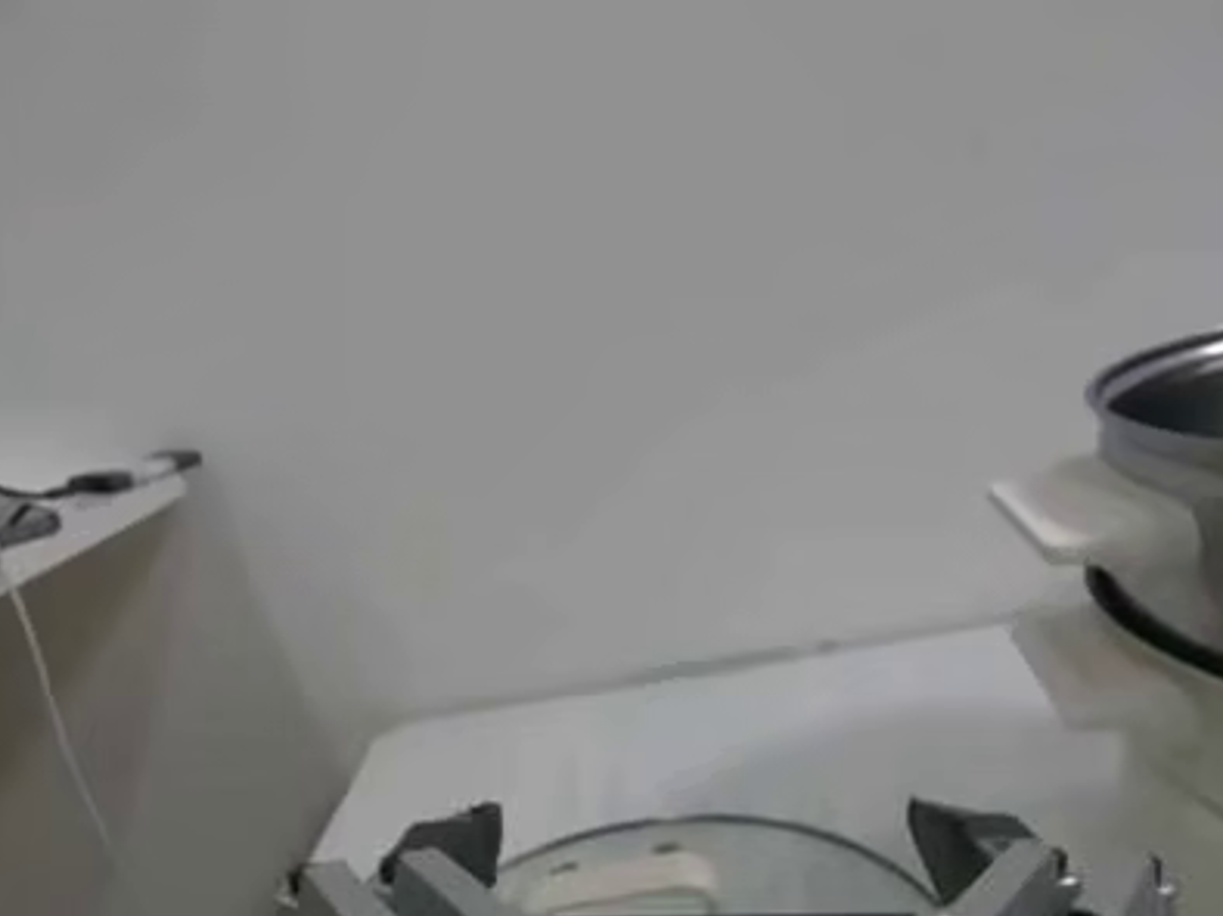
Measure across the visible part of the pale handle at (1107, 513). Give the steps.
Actual size ≈ 6.1 cm
Opposite edges: (1004, 513), (1190, 513)
Size in pixels = 1190 - 1004 = 186 px
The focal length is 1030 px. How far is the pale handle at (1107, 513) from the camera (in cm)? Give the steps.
Depth = focal length * actual size / size in pixels = 1030 * 6.1 / 186 = 33.8 cm
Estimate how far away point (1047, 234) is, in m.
0.653
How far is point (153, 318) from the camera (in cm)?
68.6
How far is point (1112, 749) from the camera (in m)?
0.558
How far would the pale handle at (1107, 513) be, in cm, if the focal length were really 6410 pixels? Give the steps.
Depth = focal length * actual size / size in pixels = 6410 * 6.1 / 186 = 210.2 cm
